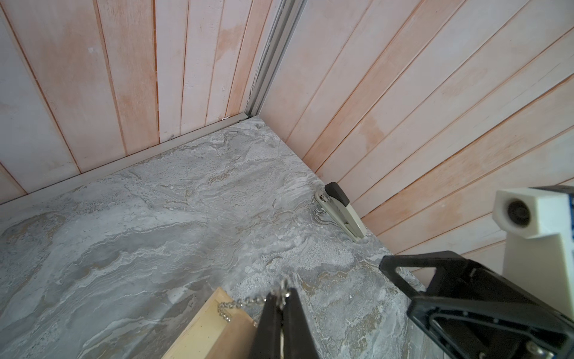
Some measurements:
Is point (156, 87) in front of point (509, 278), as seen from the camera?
no
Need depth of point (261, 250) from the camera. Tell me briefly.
From the lens, point (261, 250) is about 380 millimetres away.
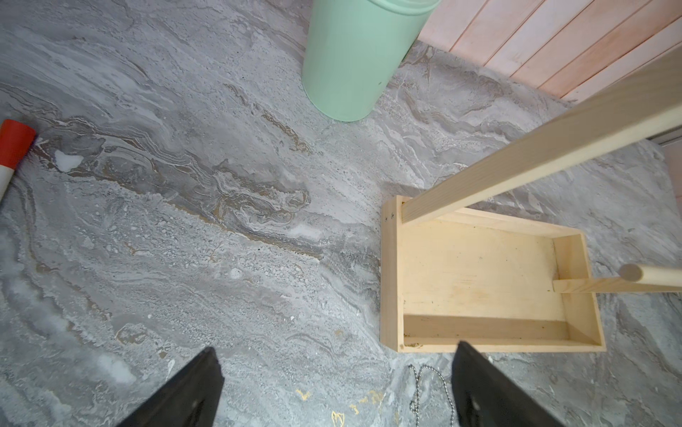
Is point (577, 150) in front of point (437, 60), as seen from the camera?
yes
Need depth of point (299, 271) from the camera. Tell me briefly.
From the lens, point (299, 271) is about 252 millimetres away.
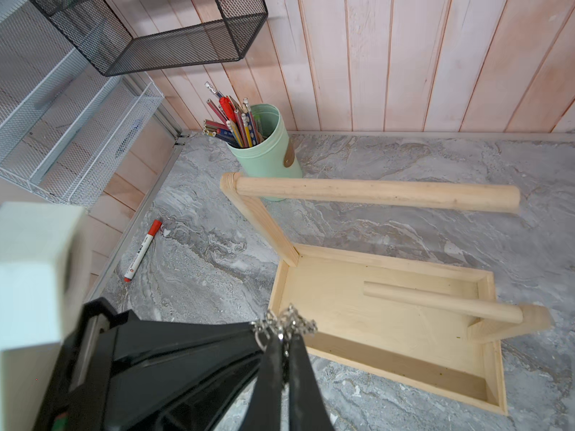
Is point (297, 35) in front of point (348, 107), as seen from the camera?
yes
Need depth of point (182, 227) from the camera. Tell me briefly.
From the lens, point (182, 227) is about 587 millimetres away.
